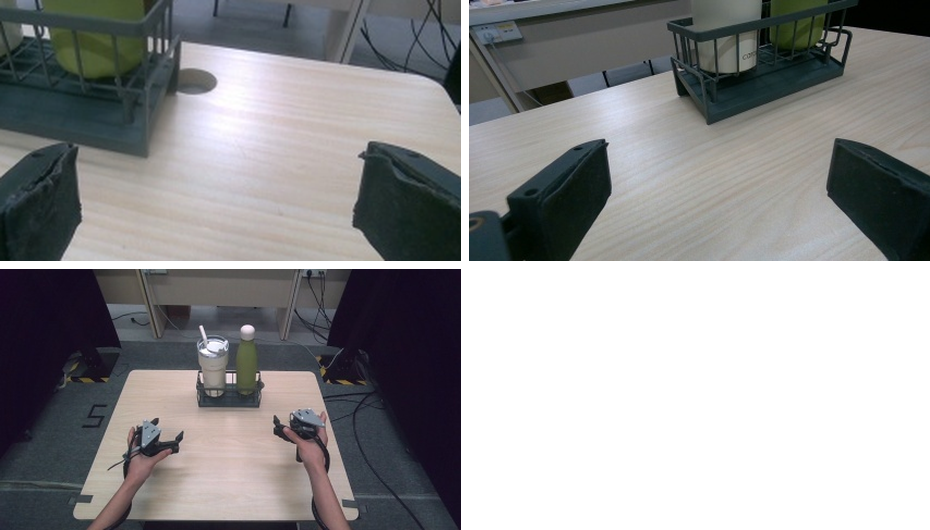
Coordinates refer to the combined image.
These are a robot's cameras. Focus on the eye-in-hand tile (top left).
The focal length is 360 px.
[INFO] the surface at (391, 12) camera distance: 58.0 inches
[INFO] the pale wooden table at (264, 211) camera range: 9.5 inches
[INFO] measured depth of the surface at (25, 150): 10.1 inches
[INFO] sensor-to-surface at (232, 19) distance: 85.5 inches
